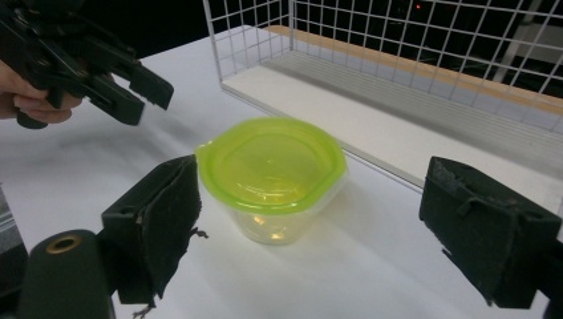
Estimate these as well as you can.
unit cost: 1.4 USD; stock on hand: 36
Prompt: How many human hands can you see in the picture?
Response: There is one hand partly in view.

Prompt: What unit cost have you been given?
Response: 1.4 USD

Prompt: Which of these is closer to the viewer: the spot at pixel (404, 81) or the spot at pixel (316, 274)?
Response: spot at pixel (316, 274)

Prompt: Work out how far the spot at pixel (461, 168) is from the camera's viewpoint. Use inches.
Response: 3.3

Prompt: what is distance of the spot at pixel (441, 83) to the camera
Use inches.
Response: 16.4

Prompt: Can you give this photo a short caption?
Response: Lidded food tub between gripper jaws

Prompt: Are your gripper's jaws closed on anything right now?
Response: No, they're open.

